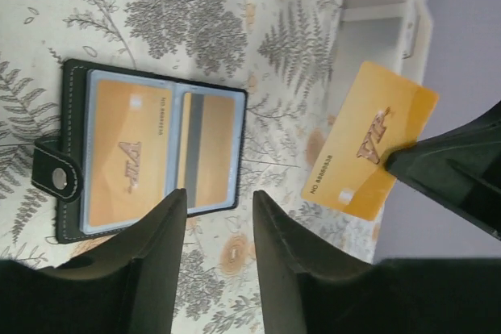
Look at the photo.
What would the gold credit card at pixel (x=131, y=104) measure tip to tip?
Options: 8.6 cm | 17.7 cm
8.6 cm
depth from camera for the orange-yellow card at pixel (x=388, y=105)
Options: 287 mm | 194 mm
194 mm
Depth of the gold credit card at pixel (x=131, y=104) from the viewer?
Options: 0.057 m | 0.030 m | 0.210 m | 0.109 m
0.210 m
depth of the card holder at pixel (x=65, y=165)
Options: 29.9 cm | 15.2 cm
15.2 cm
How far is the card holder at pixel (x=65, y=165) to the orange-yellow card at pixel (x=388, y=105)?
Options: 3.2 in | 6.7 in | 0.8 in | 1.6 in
6.7 in
